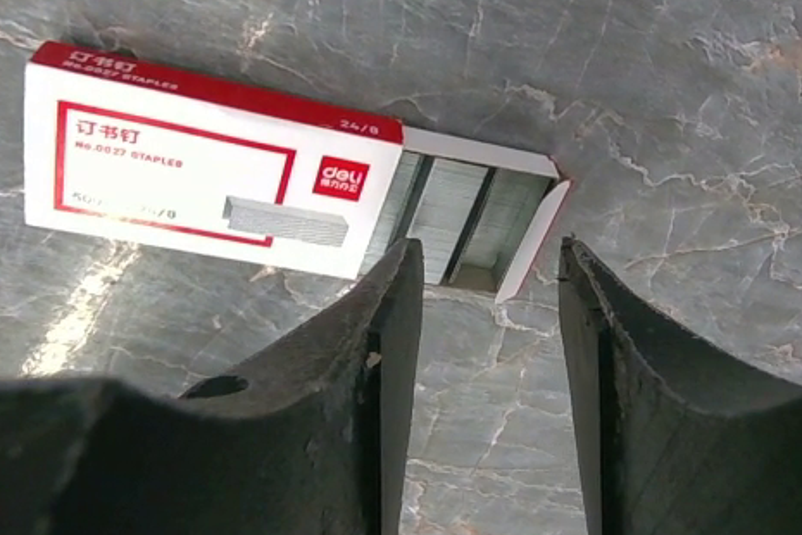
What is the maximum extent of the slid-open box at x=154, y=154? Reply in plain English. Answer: Based on the photo, the length of the slid-open box at x=154, y=154 is estimated at 111 mm.
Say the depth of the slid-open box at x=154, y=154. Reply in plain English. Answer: The camera sees the slid-open box at x=154, y=154 at a depth of 130 mm.
